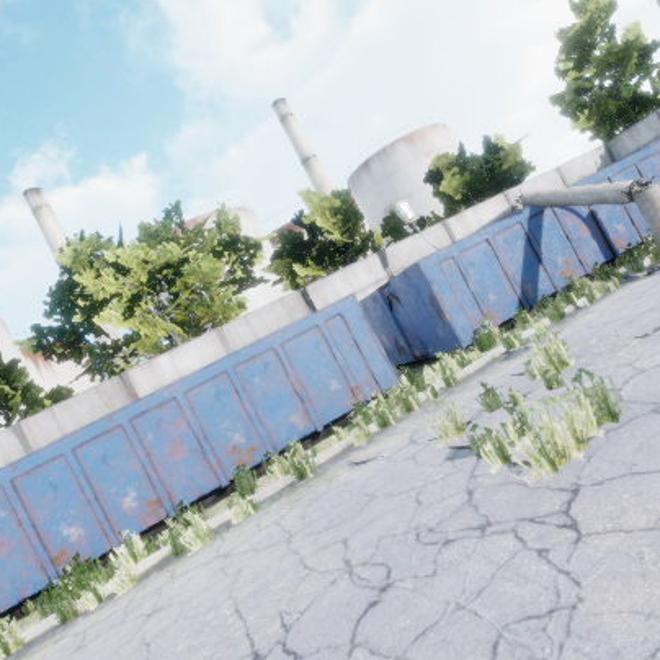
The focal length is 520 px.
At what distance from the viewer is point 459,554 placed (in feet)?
11.1

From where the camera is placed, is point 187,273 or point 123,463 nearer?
point 123,463

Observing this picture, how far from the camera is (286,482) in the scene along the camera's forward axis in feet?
26.2

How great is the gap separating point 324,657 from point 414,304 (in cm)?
956

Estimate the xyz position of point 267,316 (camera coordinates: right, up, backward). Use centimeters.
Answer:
(-202, 48, -1738)

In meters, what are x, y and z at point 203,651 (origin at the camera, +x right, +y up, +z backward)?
(-0.94, -2.42, -4.05)

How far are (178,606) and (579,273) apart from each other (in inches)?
423

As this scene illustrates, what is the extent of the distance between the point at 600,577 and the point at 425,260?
904 centimetres

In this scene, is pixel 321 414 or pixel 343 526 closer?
pixel 343 526

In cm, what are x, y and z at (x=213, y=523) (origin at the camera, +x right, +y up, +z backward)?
(-168, -281, -778)

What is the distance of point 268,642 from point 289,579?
88cm

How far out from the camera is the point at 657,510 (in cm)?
272

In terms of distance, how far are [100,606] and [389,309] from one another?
354 inches

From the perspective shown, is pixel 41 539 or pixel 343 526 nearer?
pixel 343 526

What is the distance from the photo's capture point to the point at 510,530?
3.34 m

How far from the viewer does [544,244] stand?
39.0 feet

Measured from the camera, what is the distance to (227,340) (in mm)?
16982

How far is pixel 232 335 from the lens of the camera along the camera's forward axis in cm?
1705

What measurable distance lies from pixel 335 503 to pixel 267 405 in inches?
172

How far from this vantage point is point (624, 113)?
2220cm

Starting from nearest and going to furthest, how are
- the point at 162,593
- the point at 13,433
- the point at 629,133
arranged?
the point at 162,593, the point at 13,433, the point at 629,133

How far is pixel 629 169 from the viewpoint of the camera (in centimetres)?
1282

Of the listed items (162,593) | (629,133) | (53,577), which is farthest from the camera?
(629,133)
